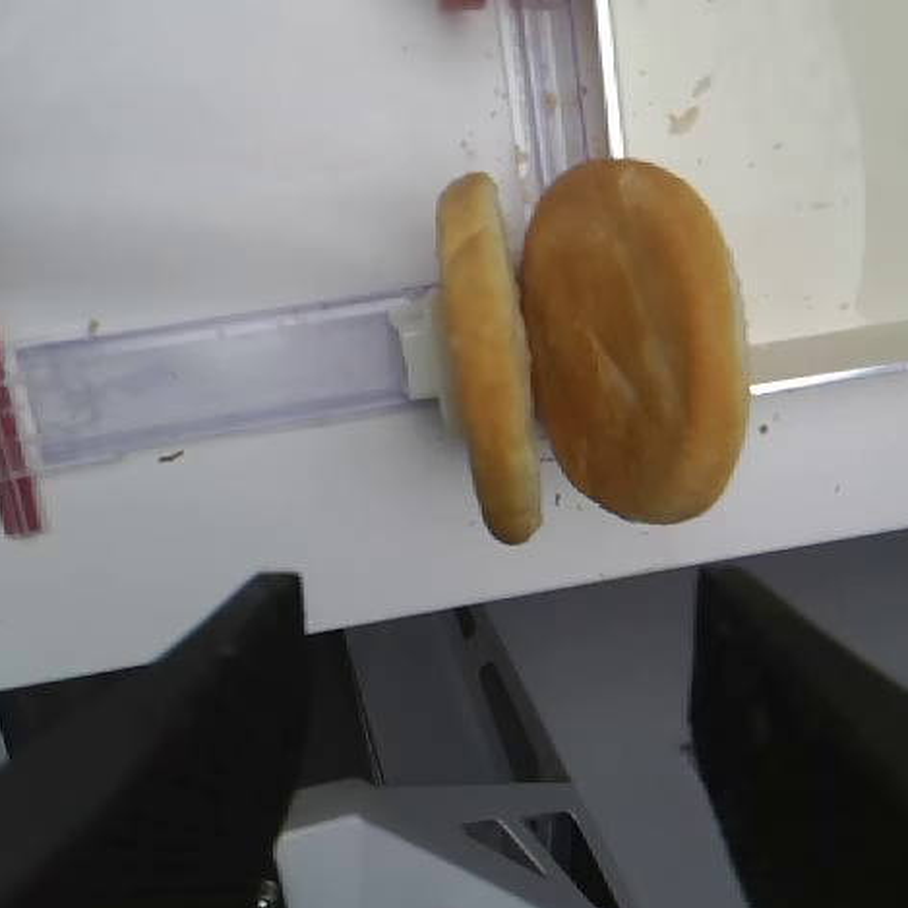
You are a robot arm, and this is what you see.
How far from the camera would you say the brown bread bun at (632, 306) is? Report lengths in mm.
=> 219 mm
